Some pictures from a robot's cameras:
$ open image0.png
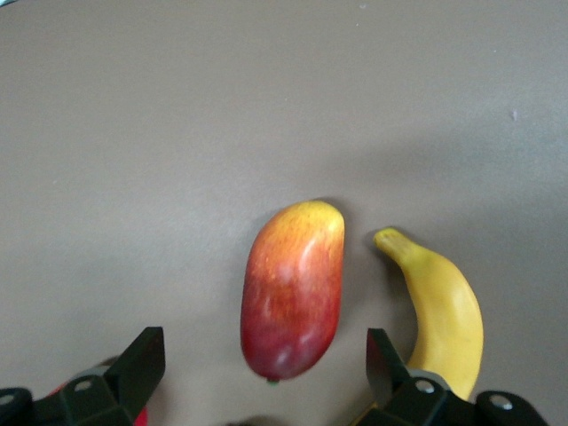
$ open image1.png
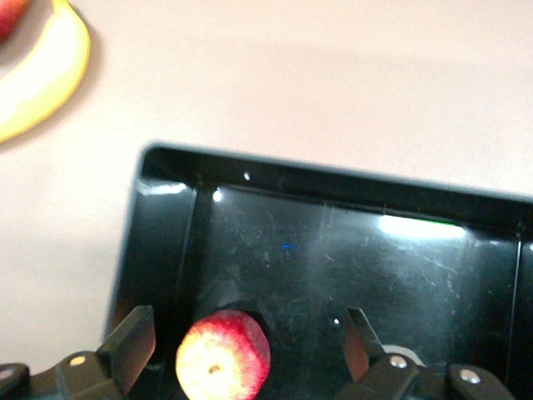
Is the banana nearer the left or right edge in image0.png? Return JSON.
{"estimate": "right"}
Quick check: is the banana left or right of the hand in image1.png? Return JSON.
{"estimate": "left"}
